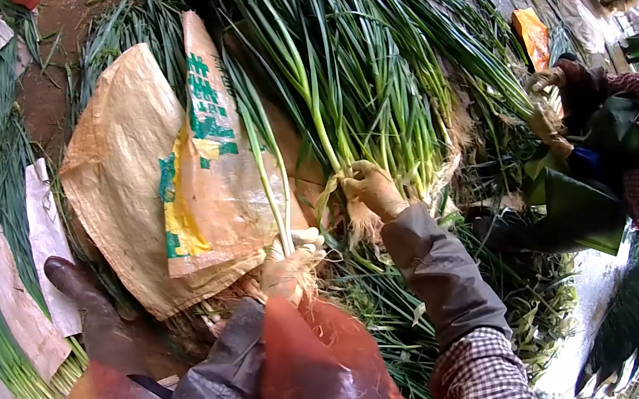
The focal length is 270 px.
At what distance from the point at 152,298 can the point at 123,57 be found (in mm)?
509

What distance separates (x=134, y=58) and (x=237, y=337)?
1.834ft

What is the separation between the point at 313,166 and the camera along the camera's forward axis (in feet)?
1.71

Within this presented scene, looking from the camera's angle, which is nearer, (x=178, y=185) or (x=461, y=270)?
(x=461, y=270)

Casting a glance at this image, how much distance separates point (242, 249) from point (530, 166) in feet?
3.00

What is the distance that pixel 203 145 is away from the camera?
0.41 metres

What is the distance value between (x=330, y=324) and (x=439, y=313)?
0.16 meters

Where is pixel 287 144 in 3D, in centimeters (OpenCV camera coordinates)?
(-6.1, -10.8, 52.3)

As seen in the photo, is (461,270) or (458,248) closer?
(461,270)

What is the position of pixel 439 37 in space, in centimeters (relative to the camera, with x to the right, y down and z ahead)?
(36.5, -48.5, 64.8)

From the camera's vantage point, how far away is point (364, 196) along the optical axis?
1.516 ft

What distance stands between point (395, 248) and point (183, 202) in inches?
13.48

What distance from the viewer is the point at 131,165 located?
413 millimetres

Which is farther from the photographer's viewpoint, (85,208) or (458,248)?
(85,208)

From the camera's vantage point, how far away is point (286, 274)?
1.172ft

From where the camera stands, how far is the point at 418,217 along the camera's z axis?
0.39 metres

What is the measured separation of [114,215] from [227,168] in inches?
10.46

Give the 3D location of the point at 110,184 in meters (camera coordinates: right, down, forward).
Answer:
(-0.414, -0.036, 0.422)

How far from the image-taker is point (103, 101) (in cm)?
37.1

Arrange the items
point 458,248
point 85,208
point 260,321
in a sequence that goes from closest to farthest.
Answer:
point 260,321
point 458,248
point 85,208

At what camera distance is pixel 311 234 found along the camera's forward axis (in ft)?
1.35

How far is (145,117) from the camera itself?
416 millimetres

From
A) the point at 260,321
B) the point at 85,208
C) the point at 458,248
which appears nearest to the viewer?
the point at 260,321
